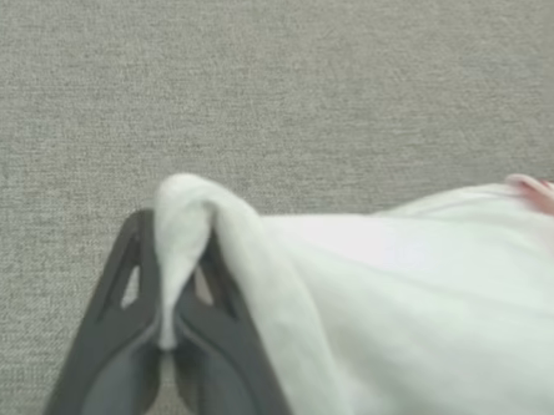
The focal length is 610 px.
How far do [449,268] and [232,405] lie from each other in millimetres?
72

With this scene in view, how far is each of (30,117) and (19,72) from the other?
0.086 feet

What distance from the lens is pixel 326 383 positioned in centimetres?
9.6

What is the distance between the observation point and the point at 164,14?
0.866 ft

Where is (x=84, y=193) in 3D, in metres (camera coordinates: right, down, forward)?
(-0.062, -0.004, 0.189)

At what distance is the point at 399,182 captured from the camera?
22.6 cm

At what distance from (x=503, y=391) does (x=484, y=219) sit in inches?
1.93

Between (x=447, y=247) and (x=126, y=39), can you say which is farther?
(x=126, y=39)

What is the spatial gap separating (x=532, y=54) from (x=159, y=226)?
259mm

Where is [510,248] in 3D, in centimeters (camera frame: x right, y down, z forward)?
(4.9, 0.9, 14.3)

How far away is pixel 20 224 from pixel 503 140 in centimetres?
18.3

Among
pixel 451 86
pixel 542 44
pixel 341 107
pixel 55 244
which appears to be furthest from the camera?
pixel 542 44

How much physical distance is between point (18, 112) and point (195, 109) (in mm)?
66

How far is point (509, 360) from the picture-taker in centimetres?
11.2

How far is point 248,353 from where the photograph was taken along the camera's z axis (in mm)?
75

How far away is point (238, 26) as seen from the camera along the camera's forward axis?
0.27 meters

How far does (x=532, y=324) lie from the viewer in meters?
0.12

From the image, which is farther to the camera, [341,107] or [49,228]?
[341,107]

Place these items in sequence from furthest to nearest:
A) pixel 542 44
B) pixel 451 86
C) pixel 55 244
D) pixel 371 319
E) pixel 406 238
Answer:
1. pixel 542 44
2. pixel 451 86
3. pixel 55 244
4. pixel 406 238
5. pixel 371 319

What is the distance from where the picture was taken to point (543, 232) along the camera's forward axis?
0.494 ft

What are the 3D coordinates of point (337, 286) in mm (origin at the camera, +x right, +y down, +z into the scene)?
(9, 13, 104)

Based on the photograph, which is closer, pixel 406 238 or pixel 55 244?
pixel 406 238

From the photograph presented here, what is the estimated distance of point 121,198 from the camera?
19.2cm
